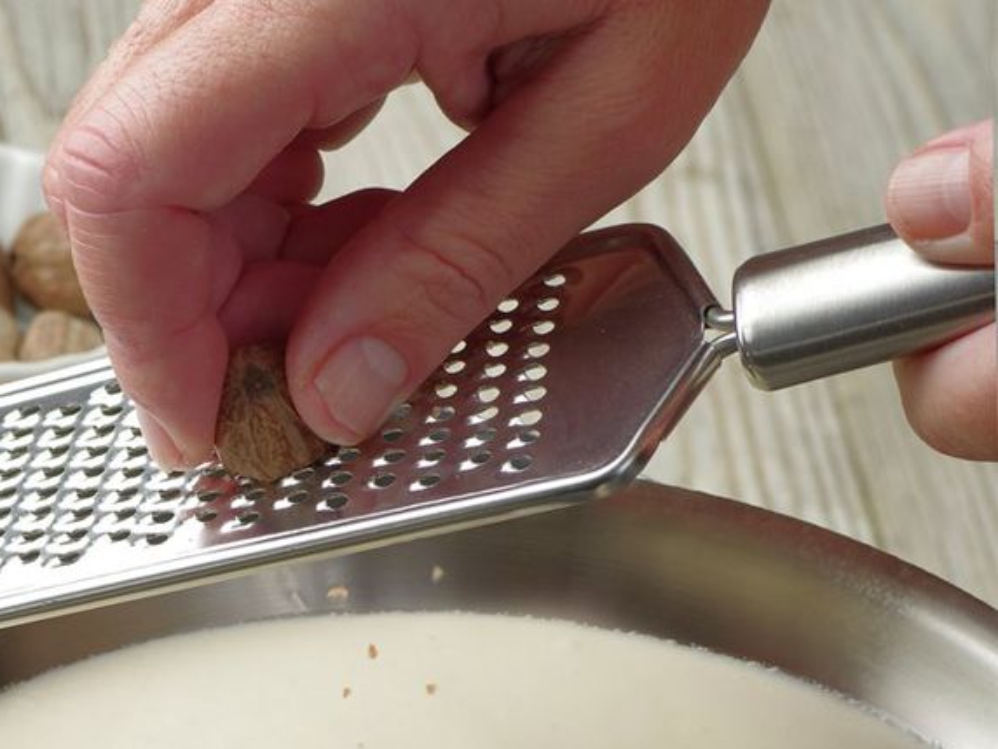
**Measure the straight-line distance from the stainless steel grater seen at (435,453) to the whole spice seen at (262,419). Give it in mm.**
28 millimetres.

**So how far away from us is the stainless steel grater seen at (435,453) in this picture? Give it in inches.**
18.1 inches.

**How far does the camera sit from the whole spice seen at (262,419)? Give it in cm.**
46.8 centimetres.

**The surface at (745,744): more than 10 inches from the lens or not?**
Yes.

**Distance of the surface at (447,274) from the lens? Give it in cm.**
46.4 centimetres.

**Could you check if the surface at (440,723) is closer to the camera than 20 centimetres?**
No.

